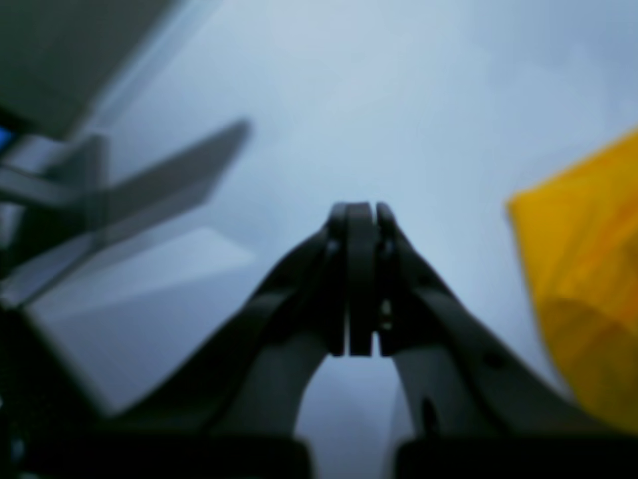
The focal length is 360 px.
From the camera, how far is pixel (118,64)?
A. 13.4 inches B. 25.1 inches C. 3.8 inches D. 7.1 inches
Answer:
B
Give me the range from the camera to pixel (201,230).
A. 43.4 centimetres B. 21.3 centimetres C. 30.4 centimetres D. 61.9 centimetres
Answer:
A
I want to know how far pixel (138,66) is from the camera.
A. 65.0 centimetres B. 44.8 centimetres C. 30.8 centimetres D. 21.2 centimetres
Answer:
A
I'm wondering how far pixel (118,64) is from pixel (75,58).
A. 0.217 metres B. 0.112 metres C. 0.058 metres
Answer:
C
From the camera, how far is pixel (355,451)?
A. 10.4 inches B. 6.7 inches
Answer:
A
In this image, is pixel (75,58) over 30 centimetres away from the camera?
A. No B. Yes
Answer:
B
